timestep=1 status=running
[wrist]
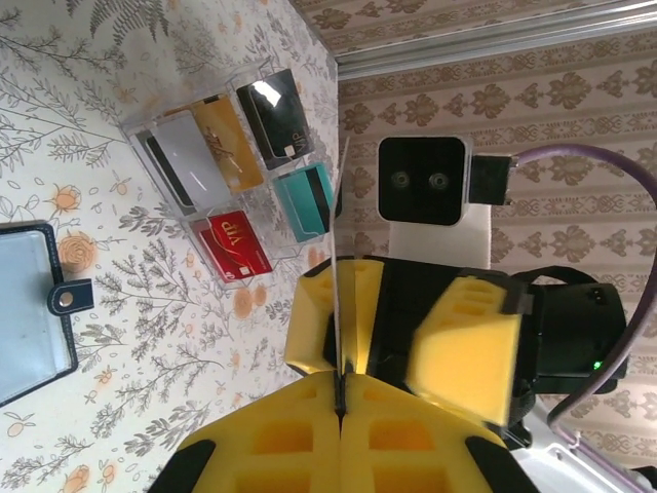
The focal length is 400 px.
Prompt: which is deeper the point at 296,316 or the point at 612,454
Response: The point at 612,454.

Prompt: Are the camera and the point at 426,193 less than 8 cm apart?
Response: No.

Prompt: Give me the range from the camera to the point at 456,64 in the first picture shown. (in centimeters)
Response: About 79.9 cm.

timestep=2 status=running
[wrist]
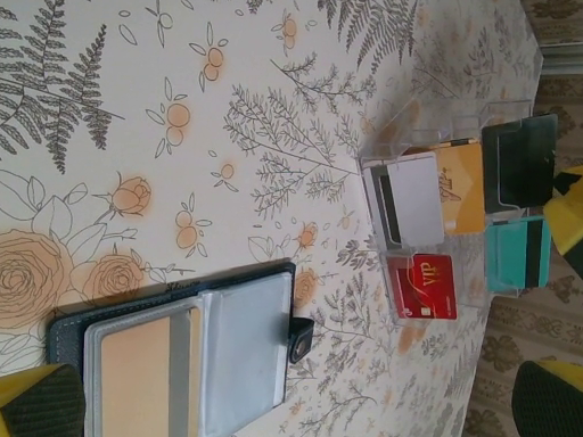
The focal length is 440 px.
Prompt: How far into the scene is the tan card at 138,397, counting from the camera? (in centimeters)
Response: About 20.8 cm.

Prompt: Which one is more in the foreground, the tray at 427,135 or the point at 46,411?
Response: The point at 46,411.

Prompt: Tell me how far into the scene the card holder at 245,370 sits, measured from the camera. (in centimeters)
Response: About 26.7 cm.

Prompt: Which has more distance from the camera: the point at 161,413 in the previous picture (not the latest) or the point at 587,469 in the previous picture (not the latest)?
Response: The point at 161,413 in the previous picture (not the latest).

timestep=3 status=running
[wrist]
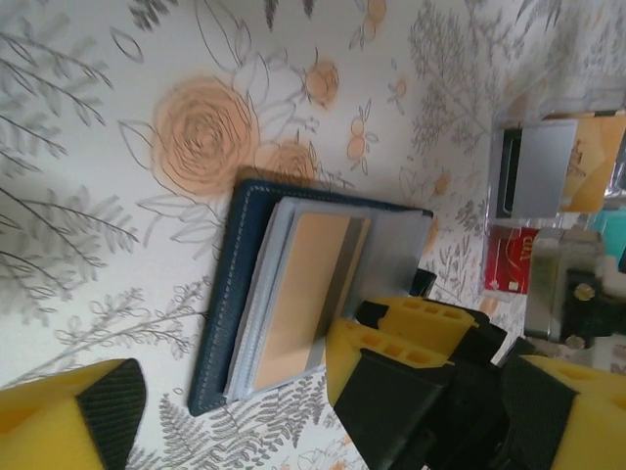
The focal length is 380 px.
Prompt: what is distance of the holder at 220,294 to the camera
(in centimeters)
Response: About 14.9 cm.

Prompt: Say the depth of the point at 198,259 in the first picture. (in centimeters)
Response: About 40.8 cm.

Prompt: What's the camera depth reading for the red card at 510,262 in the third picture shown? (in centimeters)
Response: About 37.2 cm.

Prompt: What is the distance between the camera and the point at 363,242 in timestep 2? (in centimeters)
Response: About 37.4 cm.

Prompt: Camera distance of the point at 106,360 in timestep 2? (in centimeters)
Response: About 19.2 cm.

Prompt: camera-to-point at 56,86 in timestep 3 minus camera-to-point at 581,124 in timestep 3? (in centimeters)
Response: About -18.6 cm.

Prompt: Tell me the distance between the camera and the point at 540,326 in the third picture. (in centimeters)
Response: About 14.1 cm.

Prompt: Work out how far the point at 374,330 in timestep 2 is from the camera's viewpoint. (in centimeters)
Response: About 41.9 cm.

